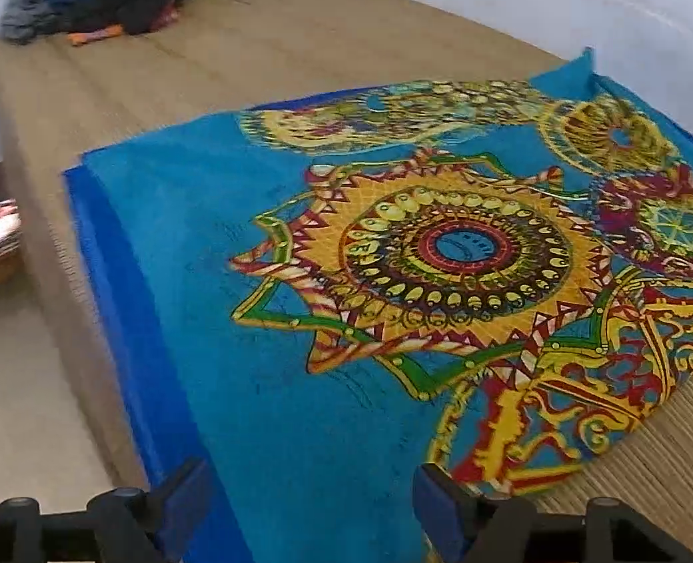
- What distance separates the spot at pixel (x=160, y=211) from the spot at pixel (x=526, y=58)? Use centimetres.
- 66 centimetres or so.
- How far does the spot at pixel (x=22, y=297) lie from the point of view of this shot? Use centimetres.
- 128 centimetres, roughly.
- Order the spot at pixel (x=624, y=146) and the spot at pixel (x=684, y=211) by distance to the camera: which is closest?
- It's the spot at pixel (x=684, y=211).
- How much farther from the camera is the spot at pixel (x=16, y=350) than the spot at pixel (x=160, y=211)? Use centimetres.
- 78 centimetres.
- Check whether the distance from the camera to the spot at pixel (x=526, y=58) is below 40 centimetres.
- no
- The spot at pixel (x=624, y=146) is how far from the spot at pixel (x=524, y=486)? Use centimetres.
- Close to 45 centimetres.
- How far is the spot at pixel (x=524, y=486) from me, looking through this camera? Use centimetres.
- Its depth is about 23 centimetres.
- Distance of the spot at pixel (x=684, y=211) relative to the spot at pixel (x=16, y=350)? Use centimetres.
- That's roughly 146 centimetres.
